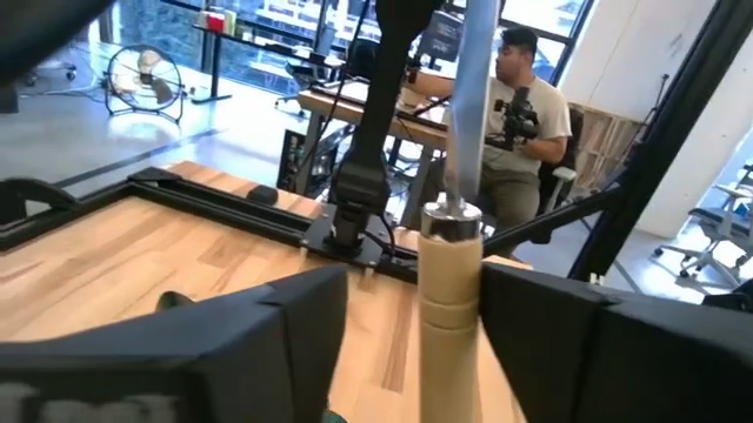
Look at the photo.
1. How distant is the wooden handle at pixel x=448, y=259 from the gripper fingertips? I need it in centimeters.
1.8
